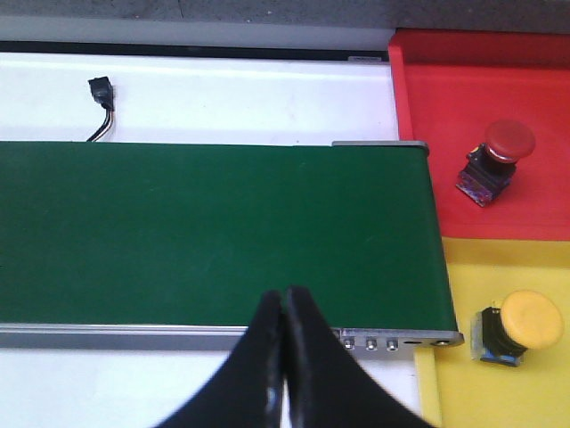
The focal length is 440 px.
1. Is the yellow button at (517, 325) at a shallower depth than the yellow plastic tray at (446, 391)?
Yes.
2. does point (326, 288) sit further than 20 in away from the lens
No.
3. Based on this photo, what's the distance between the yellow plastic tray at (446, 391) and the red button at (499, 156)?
About 7.3 in.
